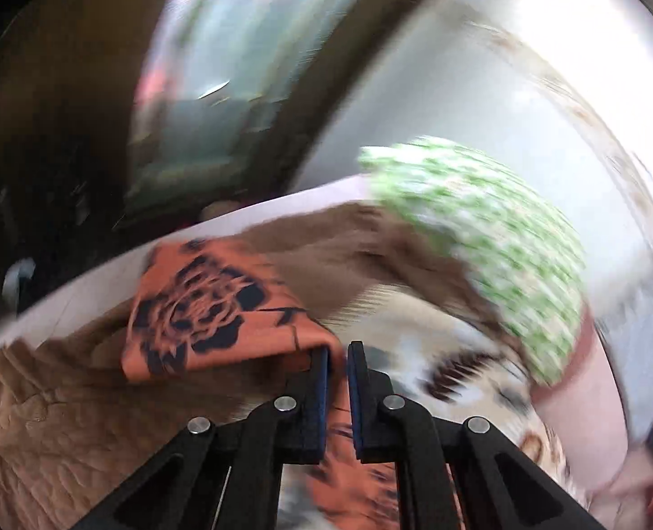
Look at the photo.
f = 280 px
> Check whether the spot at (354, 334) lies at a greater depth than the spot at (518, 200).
Nope
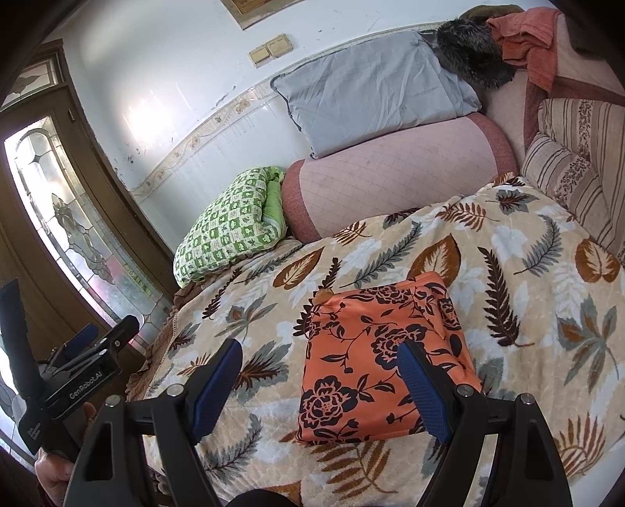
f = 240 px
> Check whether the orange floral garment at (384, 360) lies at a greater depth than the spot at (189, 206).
Nope
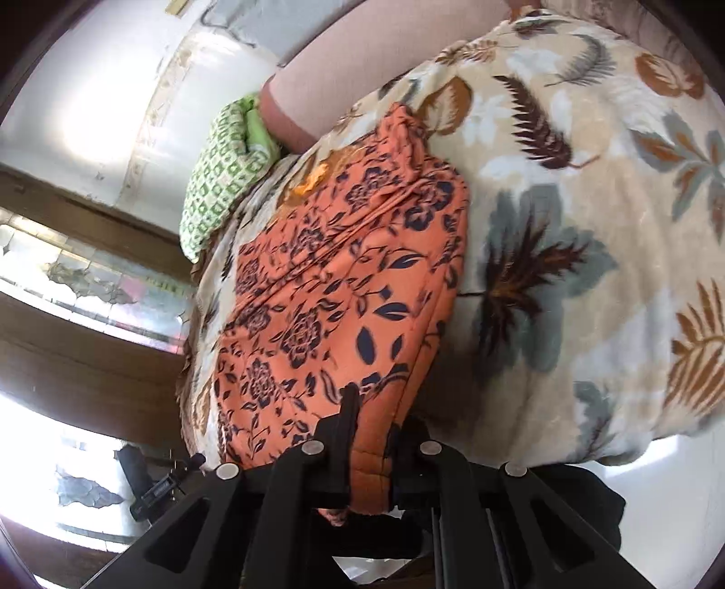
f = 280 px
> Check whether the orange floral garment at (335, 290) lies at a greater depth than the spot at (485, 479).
Yep
